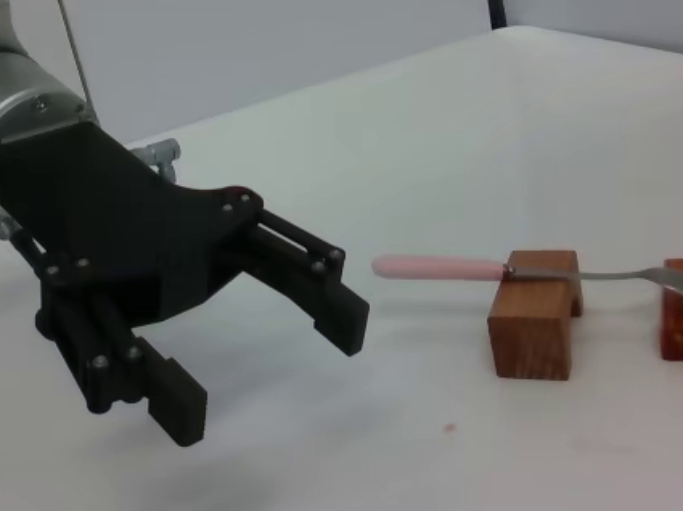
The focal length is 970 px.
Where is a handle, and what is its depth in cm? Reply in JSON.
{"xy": [399, 267], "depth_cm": 46.3}
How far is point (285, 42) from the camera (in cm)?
92.5
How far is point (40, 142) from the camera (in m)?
0.372
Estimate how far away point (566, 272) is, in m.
0.421
